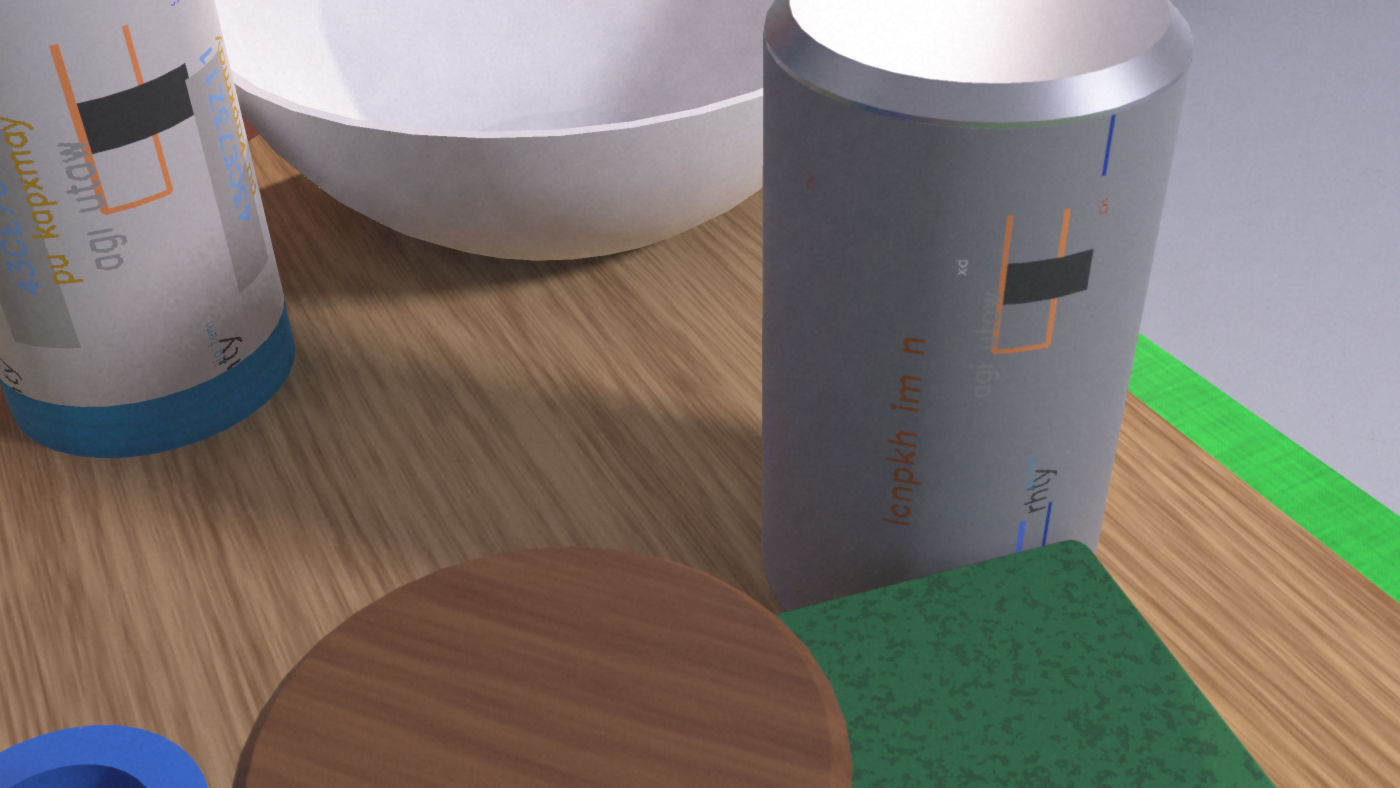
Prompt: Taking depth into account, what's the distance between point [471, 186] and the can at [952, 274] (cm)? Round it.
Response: 15 cm.

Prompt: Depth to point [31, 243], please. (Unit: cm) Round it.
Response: 30 cm.

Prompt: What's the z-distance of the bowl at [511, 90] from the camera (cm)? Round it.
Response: 47 cm.

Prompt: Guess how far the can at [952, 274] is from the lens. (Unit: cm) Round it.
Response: 22 cm.

